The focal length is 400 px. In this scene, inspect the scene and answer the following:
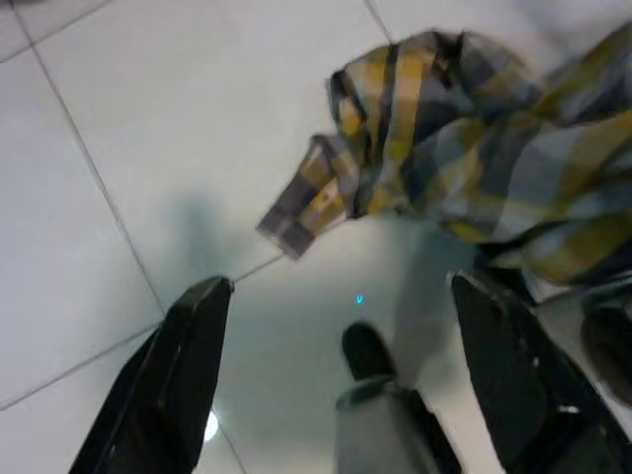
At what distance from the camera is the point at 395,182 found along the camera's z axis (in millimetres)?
565

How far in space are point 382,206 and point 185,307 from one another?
532 mm

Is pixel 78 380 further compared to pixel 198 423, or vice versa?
pixel 78 380

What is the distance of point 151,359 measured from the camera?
74mm

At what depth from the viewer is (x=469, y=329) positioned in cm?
10.2

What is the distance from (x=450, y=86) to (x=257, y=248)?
40.2 cm

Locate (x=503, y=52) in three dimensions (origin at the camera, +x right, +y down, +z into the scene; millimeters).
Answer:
(276, -267, 587)

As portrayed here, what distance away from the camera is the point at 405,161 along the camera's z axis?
0.549 metres

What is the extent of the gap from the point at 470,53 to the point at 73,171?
2.206 ft

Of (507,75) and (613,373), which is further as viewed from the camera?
(507,75)

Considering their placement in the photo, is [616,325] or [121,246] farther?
[121,246]

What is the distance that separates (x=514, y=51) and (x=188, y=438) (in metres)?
0.769

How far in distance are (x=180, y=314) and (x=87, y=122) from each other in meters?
0.737

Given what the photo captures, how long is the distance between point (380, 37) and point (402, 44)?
0.057 m

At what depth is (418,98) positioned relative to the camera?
1.919 feet

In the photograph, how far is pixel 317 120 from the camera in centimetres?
68.8

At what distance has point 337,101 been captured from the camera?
66.2 cm

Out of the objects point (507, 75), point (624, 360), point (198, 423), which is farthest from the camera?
point (507, 75)

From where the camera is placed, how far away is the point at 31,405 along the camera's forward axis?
67.2 centimetres

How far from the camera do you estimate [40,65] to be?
0.697 metres

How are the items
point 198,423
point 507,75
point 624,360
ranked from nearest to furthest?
point 198,423
point 624,360
point 507,75

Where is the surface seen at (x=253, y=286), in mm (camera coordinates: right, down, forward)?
(-106, 90, 679)

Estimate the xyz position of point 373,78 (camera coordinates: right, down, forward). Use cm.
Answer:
(8.7, -23.4, 60.2)
